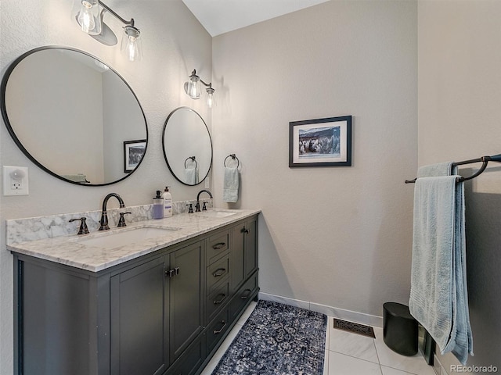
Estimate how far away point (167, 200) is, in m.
1.700
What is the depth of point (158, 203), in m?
1.606
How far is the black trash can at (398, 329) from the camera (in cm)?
150.4
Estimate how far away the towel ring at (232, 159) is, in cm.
227.3
